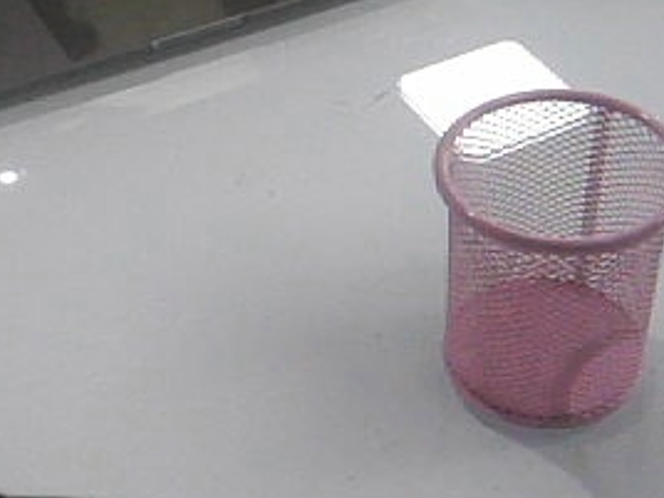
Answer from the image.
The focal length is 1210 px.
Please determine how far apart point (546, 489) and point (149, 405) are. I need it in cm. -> 15.7
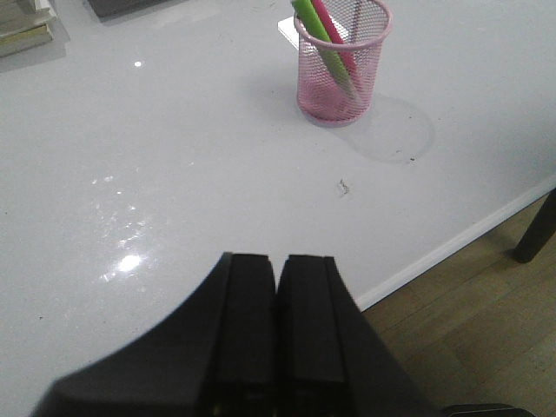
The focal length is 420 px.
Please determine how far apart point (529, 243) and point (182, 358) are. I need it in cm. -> 117.9
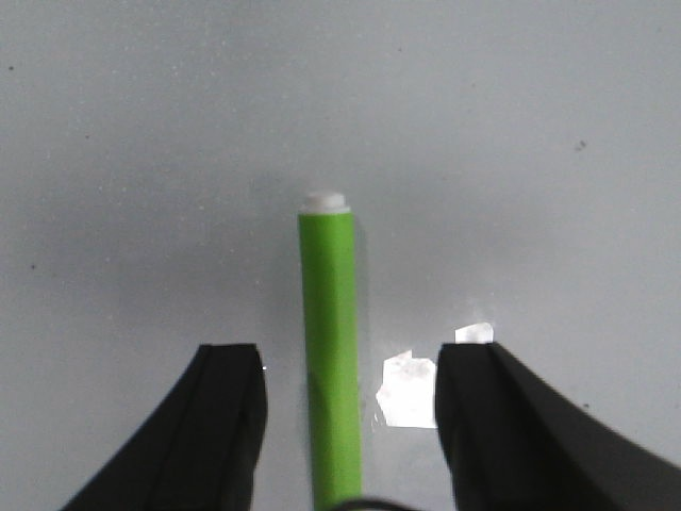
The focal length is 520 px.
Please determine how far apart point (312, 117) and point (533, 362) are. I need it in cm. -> 10.5
